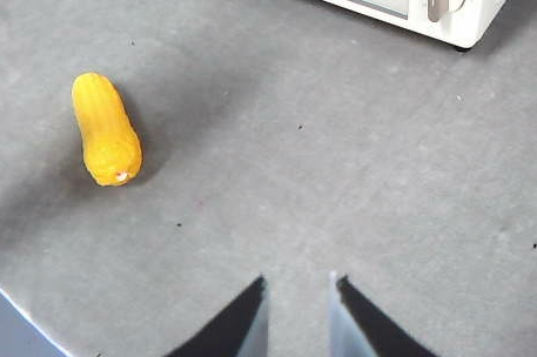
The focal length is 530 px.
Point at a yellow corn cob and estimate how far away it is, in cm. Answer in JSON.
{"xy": [107, 128], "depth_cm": 44.6}
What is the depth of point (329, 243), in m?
0.41
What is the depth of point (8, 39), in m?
0.58
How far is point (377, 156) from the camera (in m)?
0.45
